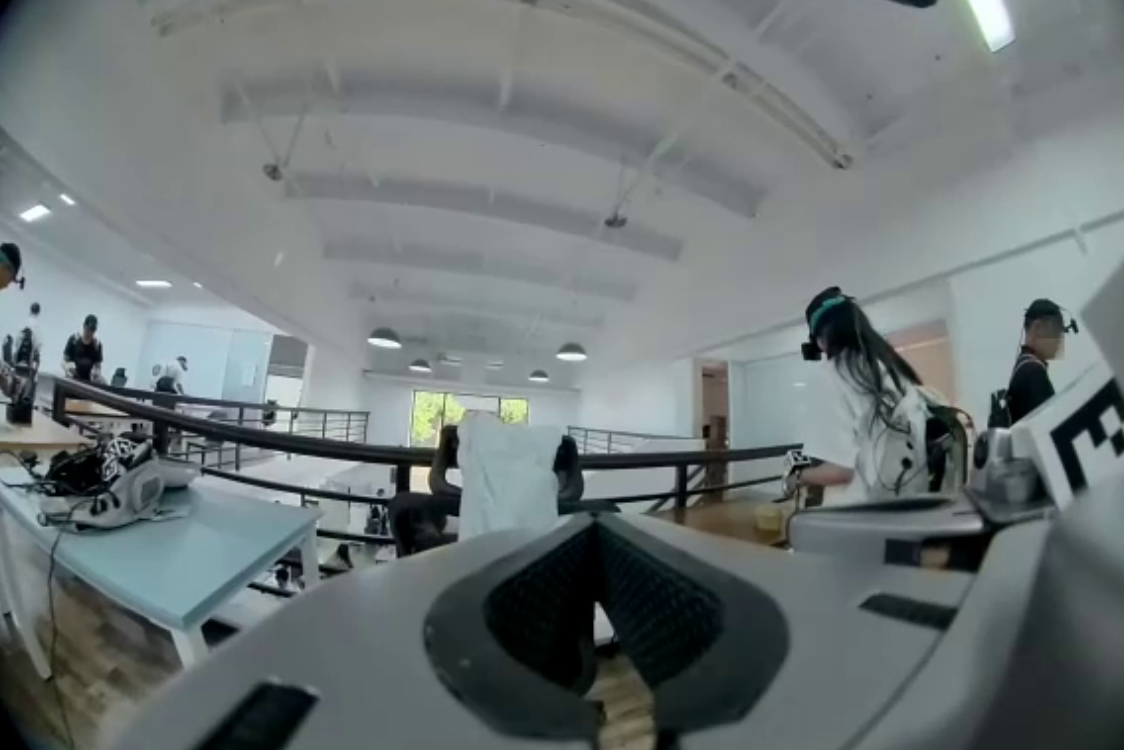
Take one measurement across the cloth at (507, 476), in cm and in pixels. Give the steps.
True size ~ 15.5 cm
Edges: (462, 476), (555, 476)
Apparent size = 555 - 462 = 93 px
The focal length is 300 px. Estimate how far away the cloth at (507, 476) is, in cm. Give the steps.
Depth = focal length * true size / apparent size = 300 * 15.5 / 93 = 50.0 cm
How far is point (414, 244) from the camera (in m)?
4.037
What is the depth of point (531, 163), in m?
2.769
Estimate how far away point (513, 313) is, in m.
5.644
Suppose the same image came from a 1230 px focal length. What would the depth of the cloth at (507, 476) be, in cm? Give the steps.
Depth = focal length * true size / apparent size = 1230 * 15.5 / 93 = 205.0 cm
